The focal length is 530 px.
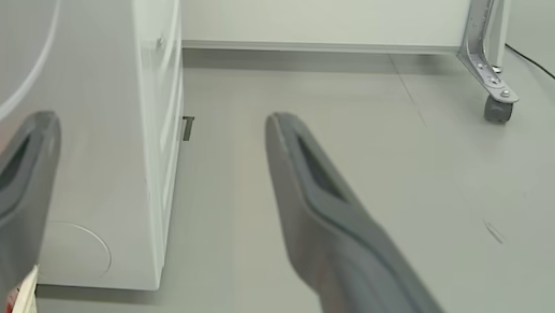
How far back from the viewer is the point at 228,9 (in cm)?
105.0

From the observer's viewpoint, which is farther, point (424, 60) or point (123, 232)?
point (424, 60)

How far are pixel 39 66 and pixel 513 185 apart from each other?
75.2cm

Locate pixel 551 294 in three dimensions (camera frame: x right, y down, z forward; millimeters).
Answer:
(326, 166, 749)

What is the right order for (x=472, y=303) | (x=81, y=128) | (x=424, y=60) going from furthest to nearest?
1. (x=424, y=60)
2. (x=472, y=303)
3. (x=81, y=128)

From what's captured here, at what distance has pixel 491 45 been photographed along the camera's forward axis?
114.6 cm

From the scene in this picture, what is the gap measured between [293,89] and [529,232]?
1.591 ft

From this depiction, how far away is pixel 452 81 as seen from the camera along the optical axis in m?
1.196

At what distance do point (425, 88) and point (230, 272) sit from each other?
2.123ft

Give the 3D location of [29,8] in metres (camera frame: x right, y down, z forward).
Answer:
(-0.214, -0.131, 0.423)

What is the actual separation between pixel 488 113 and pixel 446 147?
13.0 centimetres

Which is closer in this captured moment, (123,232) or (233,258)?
(123,232)

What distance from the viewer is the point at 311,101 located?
108.4 centimetres

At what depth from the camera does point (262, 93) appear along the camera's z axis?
1099 mm

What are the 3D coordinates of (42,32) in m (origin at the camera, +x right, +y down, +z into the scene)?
(-0.207, -0.111, 0.436)

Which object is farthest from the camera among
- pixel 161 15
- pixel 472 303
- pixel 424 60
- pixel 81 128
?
pixel 424 60

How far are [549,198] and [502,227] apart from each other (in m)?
0.116

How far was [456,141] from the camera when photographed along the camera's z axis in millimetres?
1012

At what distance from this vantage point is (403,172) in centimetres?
92.8

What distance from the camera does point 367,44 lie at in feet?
3.682

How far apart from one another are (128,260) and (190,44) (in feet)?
2.023

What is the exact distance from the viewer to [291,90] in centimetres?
111.5

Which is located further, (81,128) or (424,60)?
(424,60)
